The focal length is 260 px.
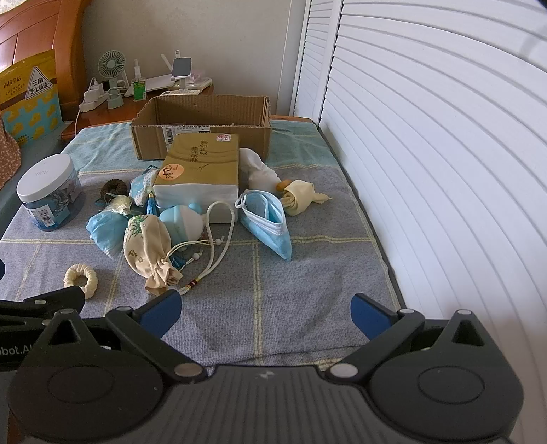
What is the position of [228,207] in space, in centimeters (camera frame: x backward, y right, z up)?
(-29.6, -5.1, 1.6)

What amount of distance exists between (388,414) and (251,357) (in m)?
0.186

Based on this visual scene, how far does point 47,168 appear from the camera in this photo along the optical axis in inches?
10.43

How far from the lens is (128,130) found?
0.485 metres

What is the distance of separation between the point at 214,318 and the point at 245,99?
40.0cm

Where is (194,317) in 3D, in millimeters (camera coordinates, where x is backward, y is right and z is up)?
(-224, -73, -88)

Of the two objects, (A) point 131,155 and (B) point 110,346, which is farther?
(A) point 131,155

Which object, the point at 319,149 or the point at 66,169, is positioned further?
the point at 319,149

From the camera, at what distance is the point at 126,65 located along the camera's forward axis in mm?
824

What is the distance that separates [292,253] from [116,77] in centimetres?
86.6

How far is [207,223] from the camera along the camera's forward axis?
0.278 meters

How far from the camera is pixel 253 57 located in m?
0.905

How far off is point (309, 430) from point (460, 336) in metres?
0.068

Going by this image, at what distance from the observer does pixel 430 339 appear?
0.074 metres

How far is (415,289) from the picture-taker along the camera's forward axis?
25.0 centimetres

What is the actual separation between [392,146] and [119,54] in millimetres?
876

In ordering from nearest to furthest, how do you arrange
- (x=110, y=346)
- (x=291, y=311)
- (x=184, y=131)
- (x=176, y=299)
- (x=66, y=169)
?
1. (x=110, y=346)
2. (x=176, y=299)
3. (x=291, y=311)
4. (x=66, y=169)
5. (x=184, y=131)

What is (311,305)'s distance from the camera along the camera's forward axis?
0.802ft

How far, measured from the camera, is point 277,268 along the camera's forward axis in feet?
0.905

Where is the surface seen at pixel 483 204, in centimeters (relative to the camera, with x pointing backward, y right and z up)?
(-16.2, 16.9, 1.6)

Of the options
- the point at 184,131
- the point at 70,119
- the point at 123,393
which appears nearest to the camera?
the point at 123,393

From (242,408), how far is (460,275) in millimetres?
223

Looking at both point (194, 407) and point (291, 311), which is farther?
point (291, 311)
